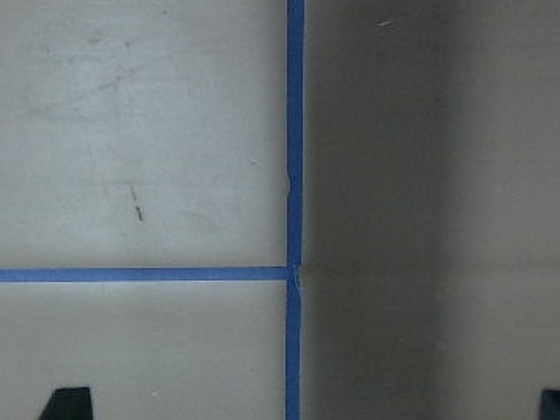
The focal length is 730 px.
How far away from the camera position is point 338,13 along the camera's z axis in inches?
16.85

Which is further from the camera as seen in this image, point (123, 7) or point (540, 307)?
point (540, 307)

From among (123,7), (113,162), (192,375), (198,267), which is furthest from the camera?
(192,375)

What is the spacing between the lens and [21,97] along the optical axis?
17.49 inches

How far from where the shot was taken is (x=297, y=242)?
485 millimetres

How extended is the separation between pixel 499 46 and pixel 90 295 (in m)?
0.309

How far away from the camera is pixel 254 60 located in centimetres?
43.8

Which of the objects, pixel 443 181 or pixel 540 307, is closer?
pixel 443 181

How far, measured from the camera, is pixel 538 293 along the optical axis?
1.652 ft

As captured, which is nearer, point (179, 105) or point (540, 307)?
point (179, 105)

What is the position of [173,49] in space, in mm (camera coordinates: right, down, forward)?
(-64, -97, 434)

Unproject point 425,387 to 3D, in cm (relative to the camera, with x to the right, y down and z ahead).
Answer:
(10.3, 12.6, 53.2)

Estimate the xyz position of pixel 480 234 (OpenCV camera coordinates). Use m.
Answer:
(0.130, 0.016, 0.486)

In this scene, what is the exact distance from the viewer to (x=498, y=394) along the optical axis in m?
0.535

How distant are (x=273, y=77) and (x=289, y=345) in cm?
19.0

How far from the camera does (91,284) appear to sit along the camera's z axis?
0.496 m

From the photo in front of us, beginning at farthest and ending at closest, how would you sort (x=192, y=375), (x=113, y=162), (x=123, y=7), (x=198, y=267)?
(x=192, y=375) → (x=198, y=267) → (x=113, y=162) → (x=123, y=7)

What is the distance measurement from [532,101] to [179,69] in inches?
8.49

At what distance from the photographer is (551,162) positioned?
0.467 metres

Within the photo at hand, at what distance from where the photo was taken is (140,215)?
0.477 metres

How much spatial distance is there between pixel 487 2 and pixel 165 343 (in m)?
0.307

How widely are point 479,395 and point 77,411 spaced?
1.499 ft

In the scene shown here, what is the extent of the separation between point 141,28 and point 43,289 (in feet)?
0.632
